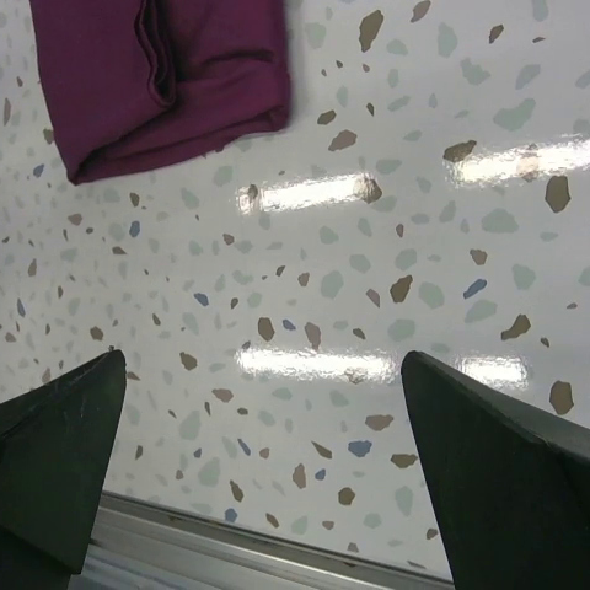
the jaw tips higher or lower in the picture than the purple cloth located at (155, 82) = lower
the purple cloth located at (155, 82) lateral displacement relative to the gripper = left by 80 millimetres
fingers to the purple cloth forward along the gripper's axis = 259 millimetres
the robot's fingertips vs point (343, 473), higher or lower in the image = higher
